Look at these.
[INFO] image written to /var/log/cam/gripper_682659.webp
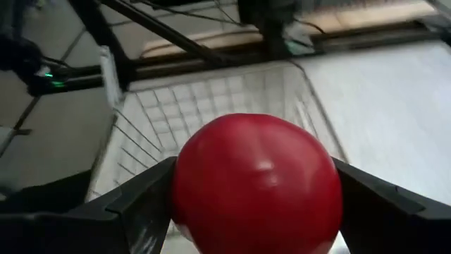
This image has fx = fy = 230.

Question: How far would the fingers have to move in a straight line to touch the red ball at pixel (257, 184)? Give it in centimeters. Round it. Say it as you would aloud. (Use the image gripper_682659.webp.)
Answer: three centimetres

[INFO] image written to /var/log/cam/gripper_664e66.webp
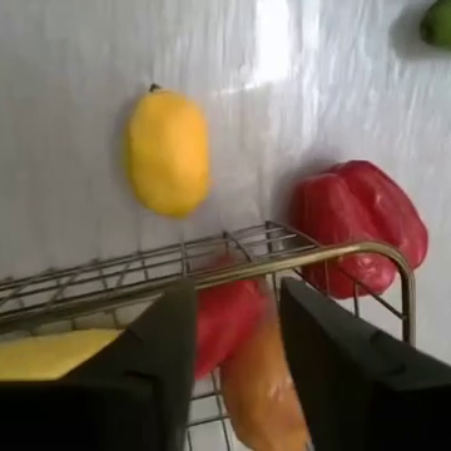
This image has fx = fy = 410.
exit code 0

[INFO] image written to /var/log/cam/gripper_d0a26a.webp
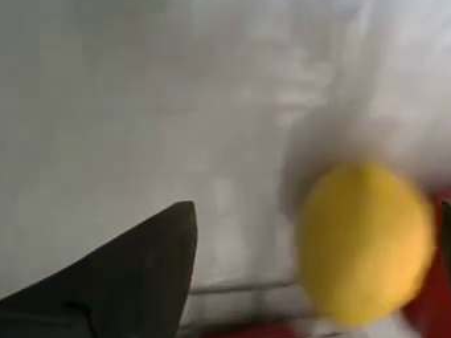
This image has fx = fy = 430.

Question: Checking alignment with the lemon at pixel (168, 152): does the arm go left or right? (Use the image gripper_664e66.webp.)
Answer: left

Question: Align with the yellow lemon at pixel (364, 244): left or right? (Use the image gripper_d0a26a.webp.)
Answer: right

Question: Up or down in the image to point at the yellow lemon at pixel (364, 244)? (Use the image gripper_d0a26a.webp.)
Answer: down

